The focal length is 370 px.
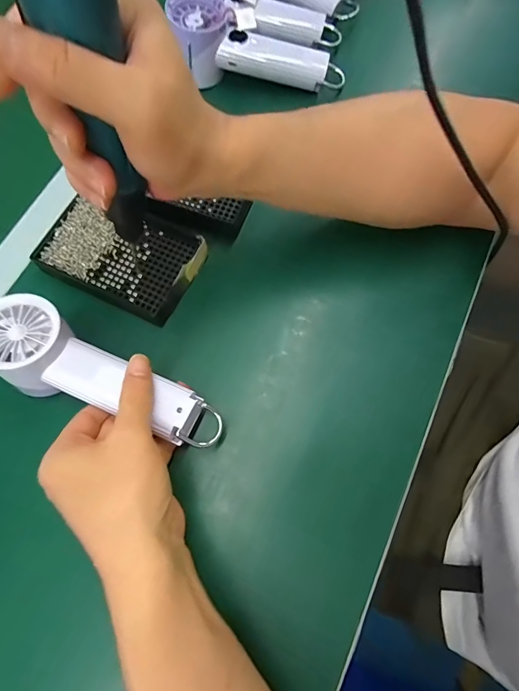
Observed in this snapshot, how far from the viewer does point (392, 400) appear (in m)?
0.44

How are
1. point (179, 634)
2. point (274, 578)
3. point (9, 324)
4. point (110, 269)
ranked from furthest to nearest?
1. point (110, 269)
2. point (274, 578)
3. point (9, 324)
4. point (179, 634)

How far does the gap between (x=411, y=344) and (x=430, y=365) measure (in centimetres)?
3.2

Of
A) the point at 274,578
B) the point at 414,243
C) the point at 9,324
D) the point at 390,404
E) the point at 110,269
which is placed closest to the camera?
the point at 9,324

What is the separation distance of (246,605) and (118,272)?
297 mm

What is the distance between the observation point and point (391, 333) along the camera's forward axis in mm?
428

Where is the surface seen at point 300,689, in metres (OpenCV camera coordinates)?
(0.028, 0.236, 0.246)

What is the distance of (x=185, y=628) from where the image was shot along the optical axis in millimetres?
188

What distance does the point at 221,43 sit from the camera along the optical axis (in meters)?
0.39

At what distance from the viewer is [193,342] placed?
377mm

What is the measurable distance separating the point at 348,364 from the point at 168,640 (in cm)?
33.8

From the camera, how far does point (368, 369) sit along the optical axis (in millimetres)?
446

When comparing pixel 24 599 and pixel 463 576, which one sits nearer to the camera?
pixel 463 576

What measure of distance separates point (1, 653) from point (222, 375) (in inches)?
17.44

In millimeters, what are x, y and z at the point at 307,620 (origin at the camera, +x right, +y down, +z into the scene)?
(37, 216, 282)

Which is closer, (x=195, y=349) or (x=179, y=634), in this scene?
(x=179, y=634)

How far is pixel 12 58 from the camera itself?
0.15 m

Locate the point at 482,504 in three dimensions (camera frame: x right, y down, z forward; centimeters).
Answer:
(23.2, 16.7, 38.7)

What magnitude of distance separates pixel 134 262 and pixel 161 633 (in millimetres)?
280

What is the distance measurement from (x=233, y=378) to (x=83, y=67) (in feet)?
0.92

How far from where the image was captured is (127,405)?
0.24m

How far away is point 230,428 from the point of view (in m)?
0.31

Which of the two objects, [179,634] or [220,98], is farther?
[220,98]
